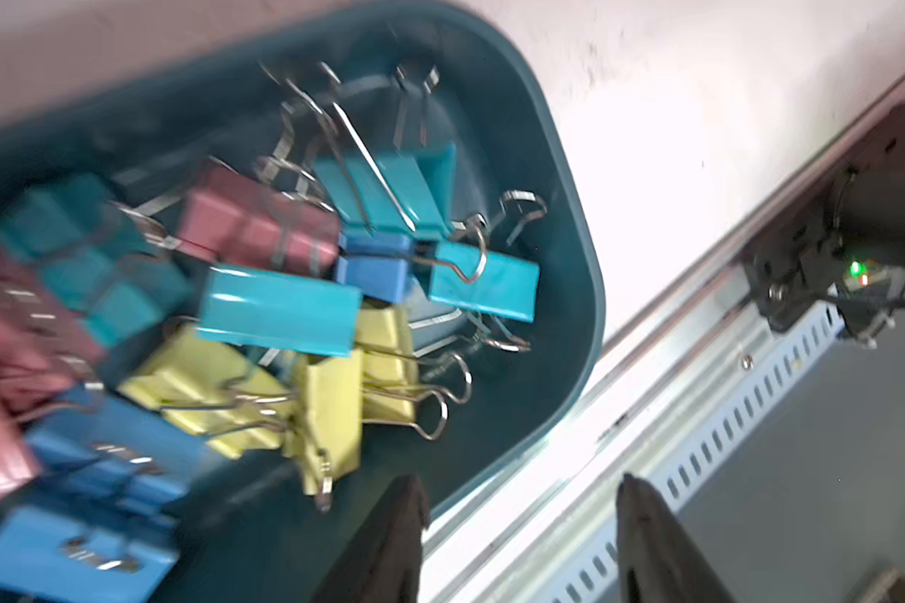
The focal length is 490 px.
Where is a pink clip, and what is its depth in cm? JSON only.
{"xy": [247, 226], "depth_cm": 18.2}
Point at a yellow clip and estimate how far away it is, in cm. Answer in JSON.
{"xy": [184, 378], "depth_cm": 17.4}
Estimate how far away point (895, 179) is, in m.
0.312
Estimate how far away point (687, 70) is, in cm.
28.7
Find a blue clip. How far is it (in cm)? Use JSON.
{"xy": [262, 308], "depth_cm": 17.1}
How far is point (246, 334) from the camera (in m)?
0.169
